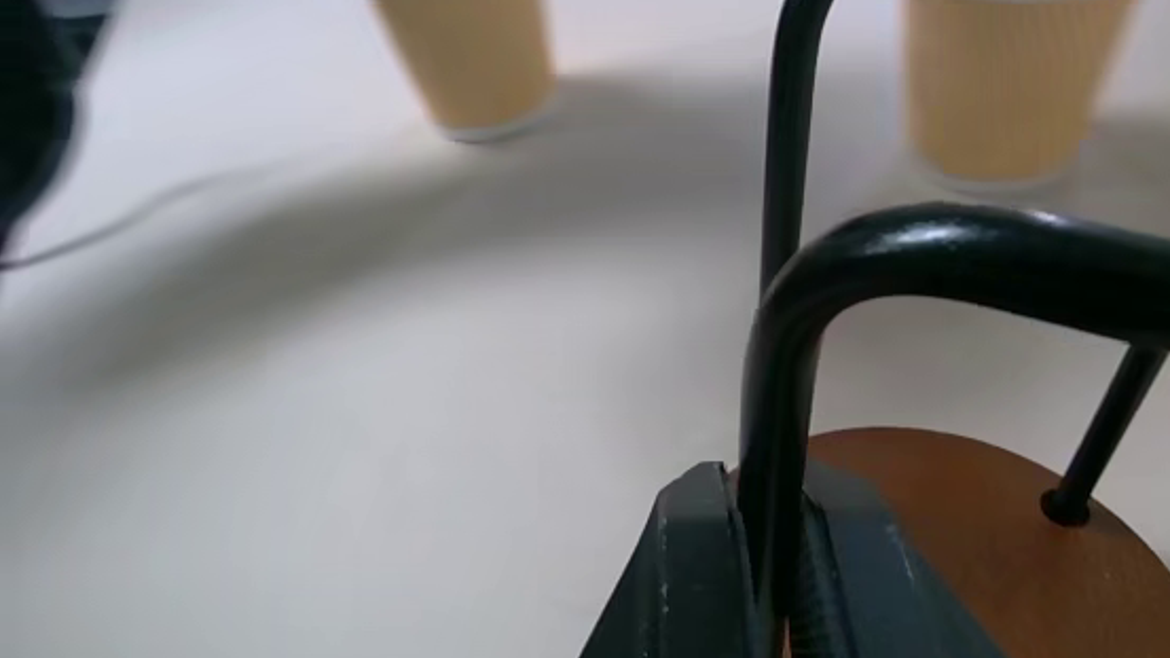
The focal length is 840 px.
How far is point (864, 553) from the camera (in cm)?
7.2
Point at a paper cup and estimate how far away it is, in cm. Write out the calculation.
Position in the image: (1018, 7)
Edges: (906, 59), (1109, 59)
Size in the image = 1109 - 906 = 203 px
Actual size ≈ 6.0 cm
Depth = focal length · actual size / size in the image = 840 · 6.0 / 203 = 24.8 cm
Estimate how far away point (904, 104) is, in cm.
28.4
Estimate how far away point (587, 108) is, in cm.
34.2
